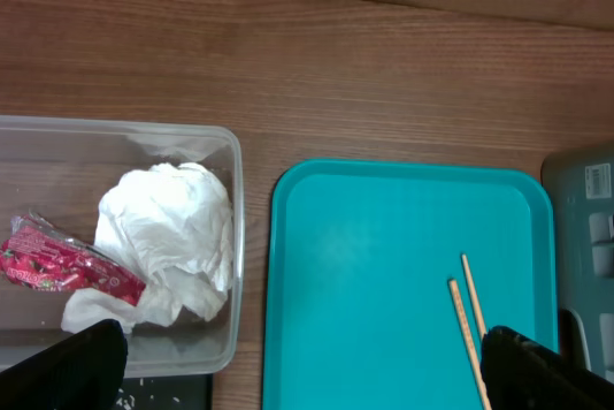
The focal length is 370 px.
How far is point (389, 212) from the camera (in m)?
0.399
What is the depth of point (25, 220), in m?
0.340
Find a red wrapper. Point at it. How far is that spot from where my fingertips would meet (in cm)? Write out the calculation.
Where the fingertips would meet: pixel (302, 341), depth ≈ 9.5 cm
Red wrapper: pixel (45, 260), depth ≈ 32.4 cm
Ahead = object depth − fingertip depth = 32.4 − 9.5 = 22.9 cm
Right of the fingertips ≈ -22.7 cm
Down from the fingertips ≈ 1.1 cm
Total distance = √(ahead² + right² + down²) = √(22.9² + (-22.7)² + 1.1²) = 32.3 cm
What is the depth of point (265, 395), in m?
0.352
